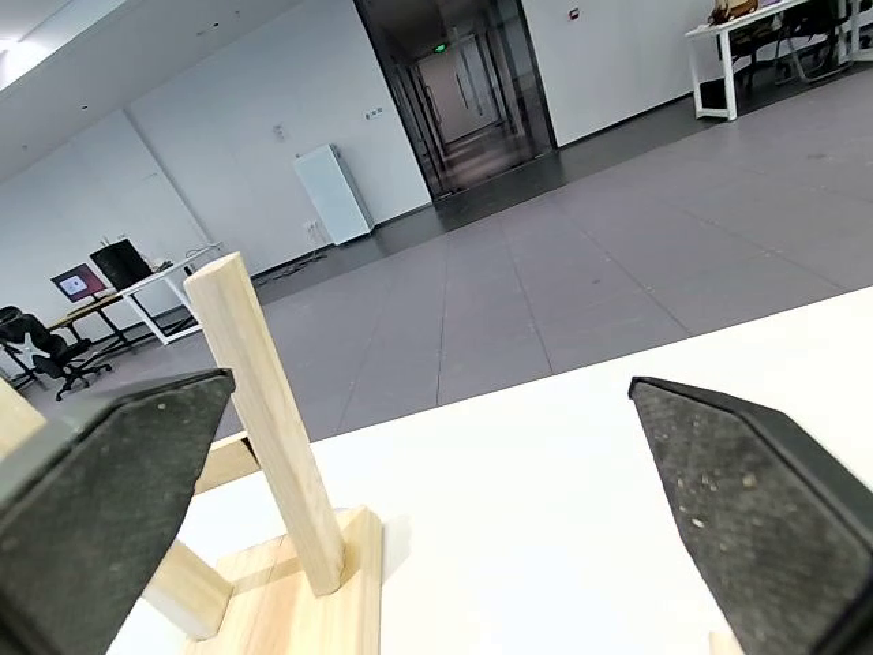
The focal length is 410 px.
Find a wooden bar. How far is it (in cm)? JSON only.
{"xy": [220, 289], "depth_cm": 21.1}
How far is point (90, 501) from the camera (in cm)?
5.6
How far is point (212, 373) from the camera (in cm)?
8.9
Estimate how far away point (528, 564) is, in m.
0.259
